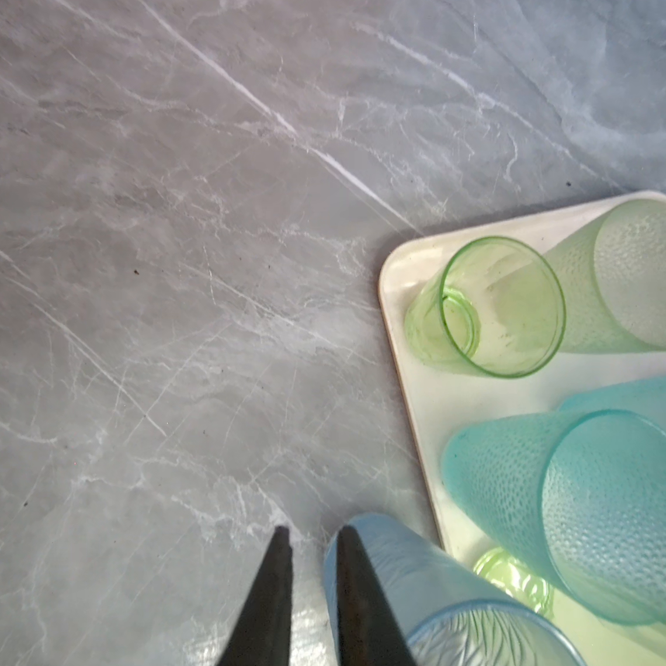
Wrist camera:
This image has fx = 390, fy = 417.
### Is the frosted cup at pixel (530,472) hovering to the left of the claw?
no

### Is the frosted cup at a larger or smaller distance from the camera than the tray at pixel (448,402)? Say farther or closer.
closer

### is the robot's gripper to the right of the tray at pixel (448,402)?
no

